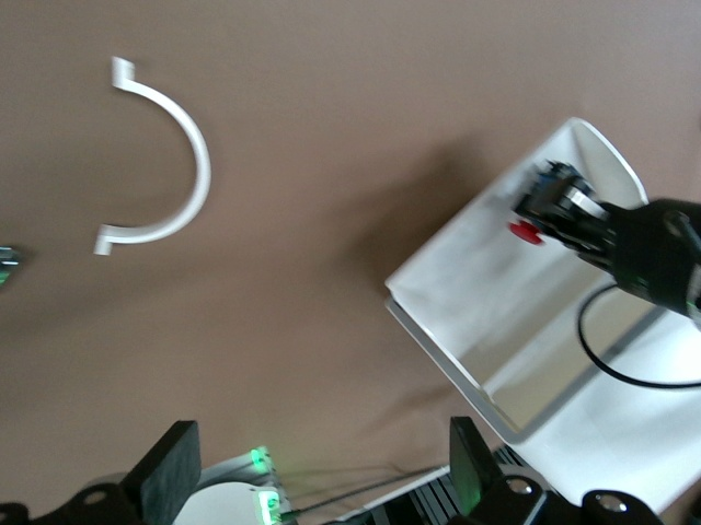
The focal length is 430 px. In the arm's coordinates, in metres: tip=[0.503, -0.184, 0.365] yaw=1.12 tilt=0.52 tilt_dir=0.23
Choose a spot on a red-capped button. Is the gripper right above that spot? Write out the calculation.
Red-capped button: at (524, 230)
Where the gripper would land: (230, 180)
Error right in the picture ≈ 0.276 m
Error up in the picture ≈ -0.043 m
Picture right, in the arm's axes = (cos(yaw), sin(yaw)) = (cos(1.12), sin(1.12)) = (0.436, 0.900)
Picture up, in the arm's axes = (-sin(yaw), cos(yaw)) = (-0.900, 0.436)
Move = error right × picture right + error up × picture up = 0.276 × (0.436, 0.900) + (-0.043) × (-0.900, 0.436) = (0.159, 0.230) m
Target = tip + move = (0.503, -0.184) + (0.159, 0.230) = (0.662, 0.046) m
Distance to move = √(0.159² + 0.230²) = 0.280 m
Lined up (within 0.02 m)? 0.280 ≥ 0.02, so no
